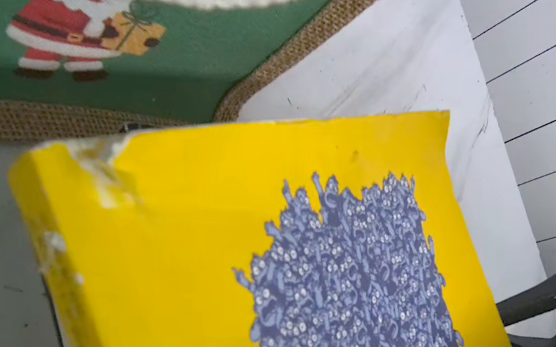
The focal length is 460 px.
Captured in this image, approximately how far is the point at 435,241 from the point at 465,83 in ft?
1.422

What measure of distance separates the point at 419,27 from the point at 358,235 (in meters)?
0.413

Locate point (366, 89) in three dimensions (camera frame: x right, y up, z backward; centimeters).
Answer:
(7.3, 6.0, -38.0)

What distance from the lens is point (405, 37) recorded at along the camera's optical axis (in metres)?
0.458

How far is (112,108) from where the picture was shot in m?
0.215

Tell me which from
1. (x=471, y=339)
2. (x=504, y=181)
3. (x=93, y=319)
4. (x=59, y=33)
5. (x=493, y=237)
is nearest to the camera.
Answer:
(x=93, y=319)

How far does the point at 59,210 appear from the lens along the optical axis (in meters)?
0.075

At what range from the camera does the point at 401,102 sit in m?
0.418

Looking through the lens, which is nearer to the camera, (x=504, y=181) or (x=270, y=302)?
(x=270, y=302)

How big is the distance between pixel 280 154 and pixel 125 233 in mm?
45

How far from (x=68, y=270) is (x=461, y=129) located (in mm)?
482

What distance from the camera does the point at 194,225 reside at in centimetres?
9.1

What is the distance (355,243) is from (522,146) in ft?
1.926

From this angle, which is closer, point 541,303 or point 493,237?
point 541,303

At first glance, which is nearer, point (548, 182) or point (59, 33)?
point (59, 33)

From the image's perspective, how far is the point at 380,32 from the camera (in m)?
0.426

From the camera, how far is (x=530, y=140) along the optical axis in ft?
1.997

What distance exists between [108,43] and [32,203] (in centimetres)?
11.5

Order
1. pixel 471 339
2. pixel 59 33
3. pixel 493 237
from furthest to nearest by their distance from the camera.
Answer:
pixel 493 237, pixel 59 33, pixel 471 339

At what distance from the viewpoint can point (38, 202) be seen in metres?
0.076

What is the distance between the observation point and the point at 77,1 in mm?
161

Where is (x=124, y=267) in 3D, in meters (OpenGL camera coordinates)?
(-0.025, -0.015, -0.078)

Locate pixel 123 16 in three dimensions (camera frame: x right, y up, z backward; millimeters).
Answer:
(-49, 46, -171)
